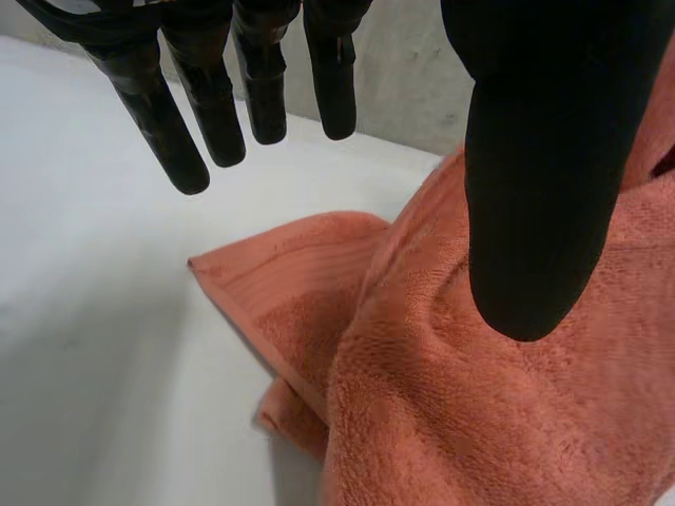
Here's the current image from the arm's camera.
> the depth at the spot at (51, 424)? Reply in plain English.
15.3 cm.
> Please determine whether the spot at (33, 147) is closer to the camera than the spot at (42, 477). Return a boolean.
false
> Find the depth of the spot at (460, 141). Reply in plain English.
82.0 cm, roughly.
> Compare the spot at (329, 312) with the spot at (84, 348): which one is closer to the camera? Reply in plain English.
I'd say the spot at (84, 348).
